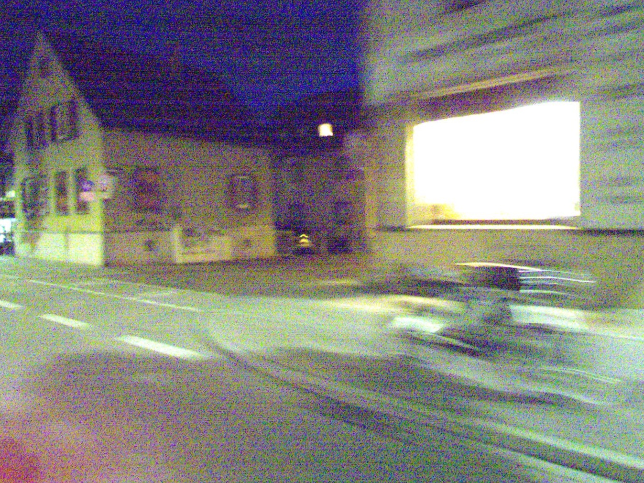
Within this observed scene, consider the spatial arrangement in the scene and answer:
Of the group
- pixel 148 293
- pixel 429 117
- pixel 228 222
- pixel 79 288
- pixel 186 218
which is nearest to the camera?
pixel 429 117

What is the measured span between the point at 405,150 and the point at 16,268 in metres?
17.0

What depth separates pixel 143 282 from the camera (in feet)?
44.0

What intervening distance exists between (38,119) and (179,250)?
28.9ft

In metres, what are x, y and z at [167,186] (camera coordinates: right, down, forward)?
(-6.31, -2.16, 19.07)

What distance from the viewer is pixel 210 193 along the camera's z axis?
20.7 metres

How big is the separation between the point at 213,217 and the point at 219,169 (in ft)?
7.05

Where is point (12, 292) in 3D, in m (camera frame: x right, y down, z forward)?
(-7.67, 1.22, 11.56)

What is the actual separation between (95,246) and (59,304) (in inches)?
331

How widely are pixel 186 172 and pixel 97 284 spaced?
7.80 meters

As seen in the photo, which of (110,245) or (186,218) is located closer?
(110,245)

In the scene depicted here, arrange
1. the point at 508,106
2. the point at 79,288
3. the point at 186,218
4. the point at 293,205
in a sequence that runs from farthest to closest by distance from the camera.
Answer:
1. the point at 293,205
2. the point at 186,218
3. the point at 79,288
4. the point at 508,106

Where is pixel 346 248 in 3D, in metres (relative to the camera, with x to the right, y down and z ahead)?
(1.55, 0.41, 31.21)

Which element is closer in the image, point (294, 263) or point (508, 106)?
point (508, 106)

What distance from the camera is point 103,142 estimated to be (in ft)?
55.8

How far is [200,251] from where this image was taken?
64.3 feet

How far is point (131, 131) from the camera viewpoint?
17.4 metres

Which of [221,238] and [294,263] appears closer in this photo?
[221,238]

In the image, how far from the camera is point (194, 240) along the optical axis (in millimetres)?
19369

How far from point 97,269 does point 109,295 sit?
7.22 metres

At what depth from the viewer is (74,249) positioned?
1850cm

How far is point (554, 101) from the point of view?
25.3 ft

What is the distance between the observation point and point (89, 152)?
1755 cm
